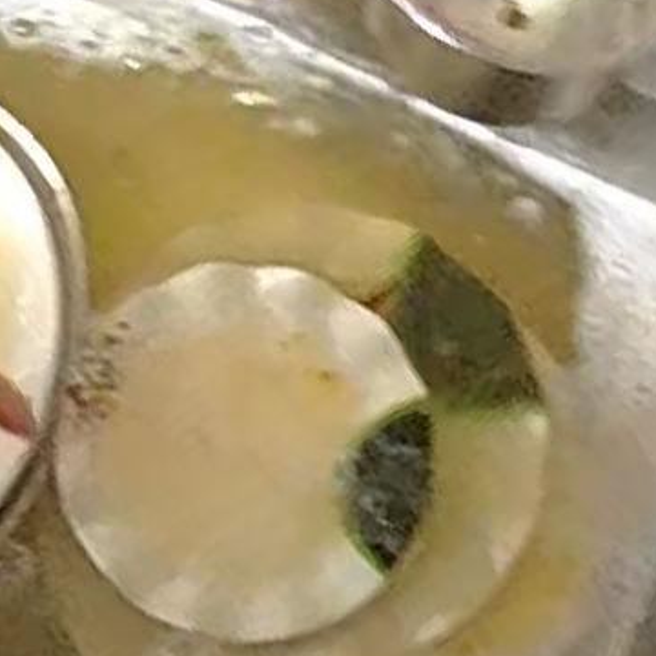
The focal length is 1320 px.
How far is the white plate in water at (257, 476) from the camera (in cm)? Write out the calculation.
Opposite edges: (232, 261), (232, 646)
Real span ≈ 16.7 cm
Span in pixels = 646 − 261 = 385 px
Depth = focal length × real span ÷ span in pixels = 1320 × 16.7 ÷ 385 = 57.3 cm
